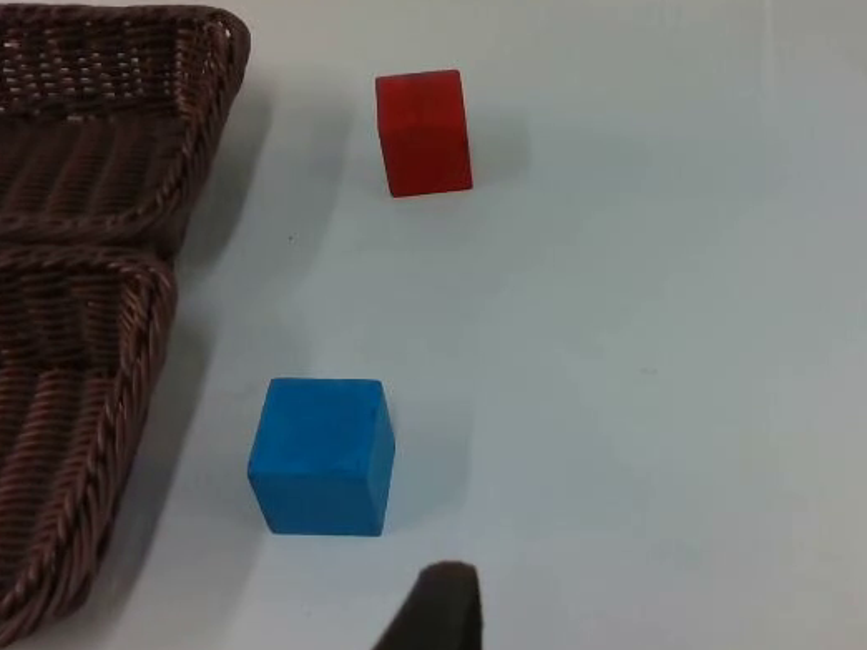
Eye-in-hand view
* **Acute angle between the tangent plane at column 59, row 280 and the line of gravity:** 19 degrees
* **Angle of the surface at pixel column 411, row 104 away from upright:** 89 degrees
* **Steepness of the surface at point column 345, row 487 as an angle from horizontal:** 89 degrees
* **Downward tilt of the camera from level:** 47 degrees
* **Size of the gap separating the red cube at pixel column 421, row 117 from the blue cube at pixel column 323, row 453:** 17.2 cm
